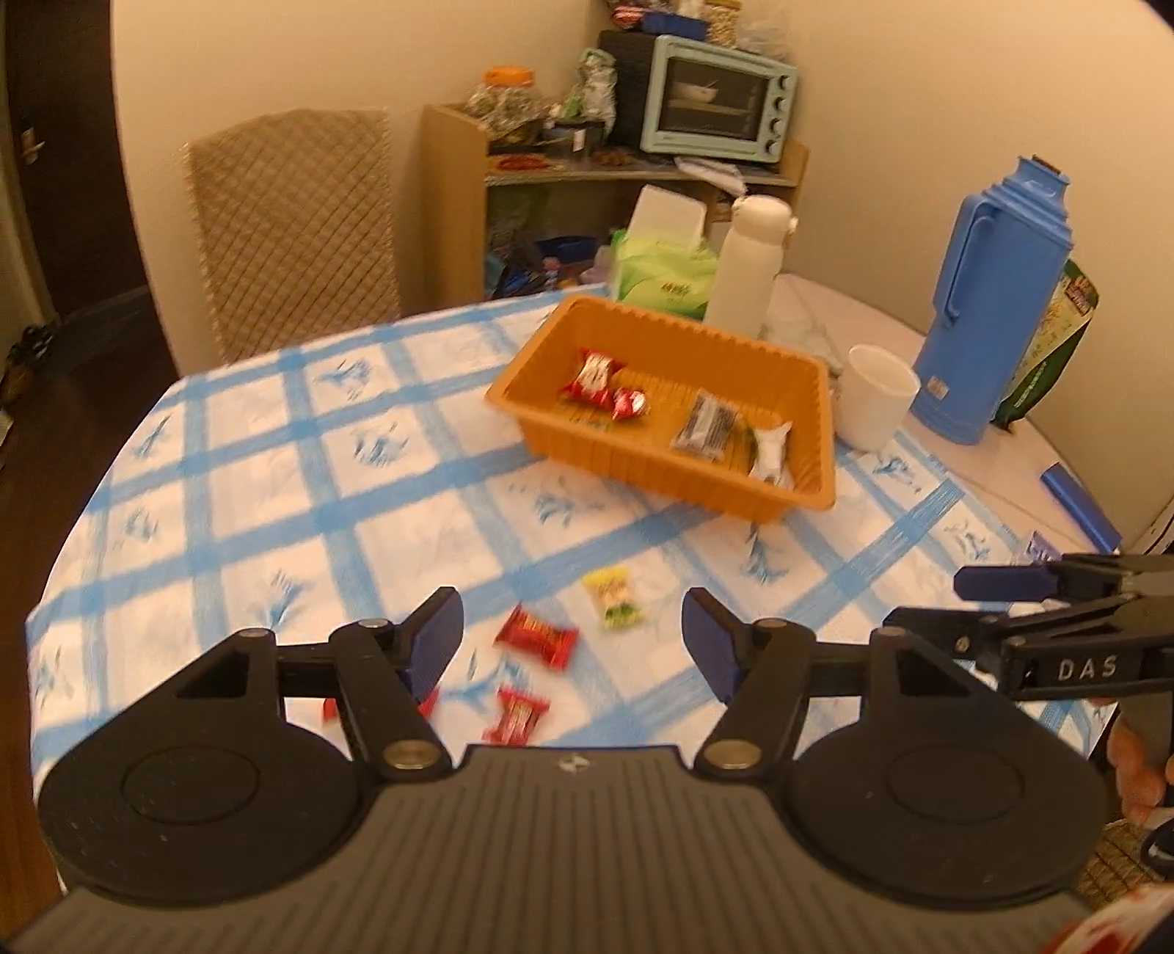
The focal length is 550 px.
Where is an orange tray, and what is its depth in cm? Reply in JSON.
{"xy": [660, 470], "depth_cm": 40.9}
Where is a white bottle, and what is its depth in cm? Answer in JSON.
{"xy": [749, 265], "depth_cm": 52.9}
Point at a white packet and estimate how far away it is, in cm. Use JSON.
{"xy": [767, 450], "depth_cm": 45.6}
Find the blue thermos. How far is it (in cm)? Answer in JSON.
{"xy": [991, 307], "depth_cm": 45.3}
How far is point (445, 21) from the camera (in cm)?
93.6
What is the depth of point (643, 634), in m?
0.349
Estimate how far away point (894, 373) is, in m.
0.498
